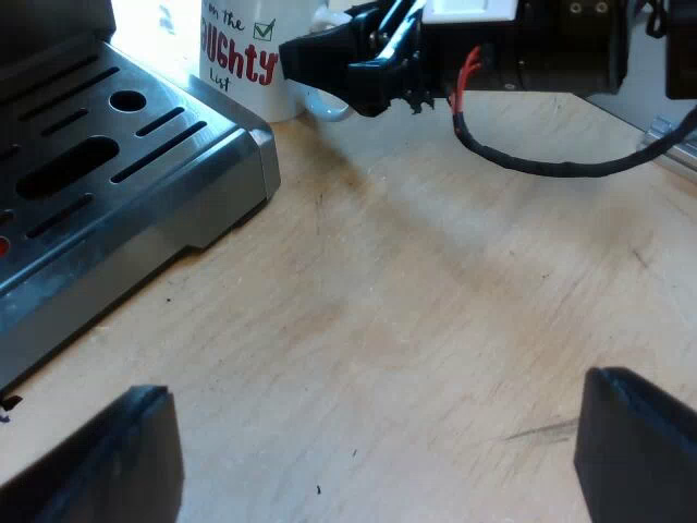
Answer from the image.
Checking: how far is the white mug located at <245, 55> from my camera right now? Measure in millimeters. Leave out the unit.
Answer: 415
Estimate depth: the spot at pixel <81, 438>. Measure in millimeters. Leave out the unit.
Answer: 95
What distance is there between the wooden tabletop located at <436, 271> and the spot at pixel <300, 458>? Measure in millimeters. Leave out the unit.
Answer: 151
